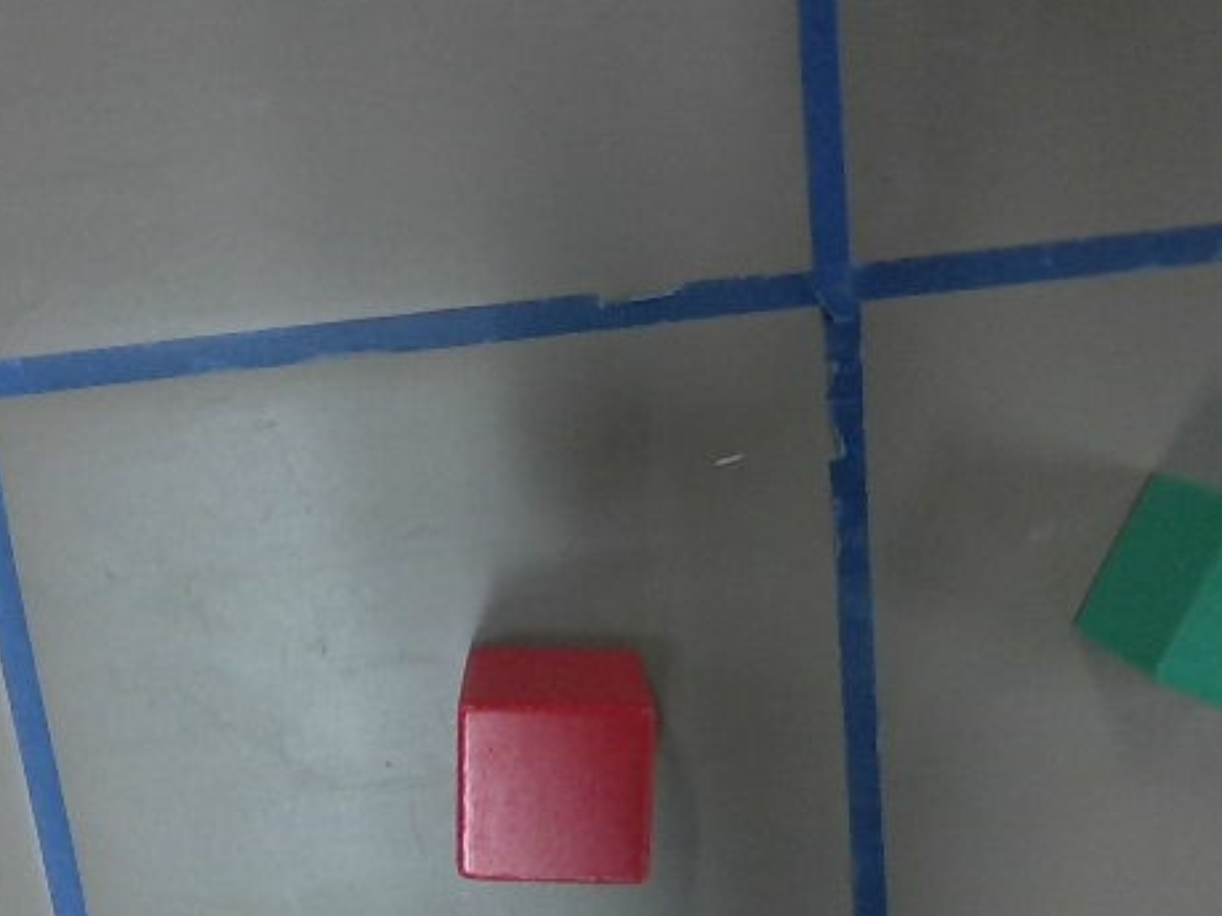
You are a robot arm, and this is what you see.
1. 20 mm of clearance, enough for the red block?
no
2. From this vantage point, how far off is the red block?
Maybe 304 mm.
